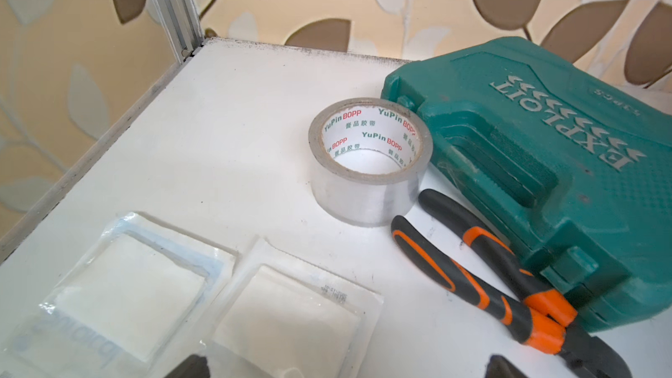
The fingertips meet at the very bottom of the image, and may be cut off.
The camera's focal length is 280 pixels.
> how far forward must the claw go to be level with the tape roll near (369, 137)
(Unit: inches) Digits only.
7.8
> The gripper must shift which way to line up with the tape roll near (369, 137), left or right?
right
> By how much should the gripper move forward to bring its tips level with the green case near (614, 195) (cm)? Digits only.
10.0
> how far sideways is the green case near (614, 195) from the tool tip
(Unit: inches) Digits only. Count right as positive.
6.7
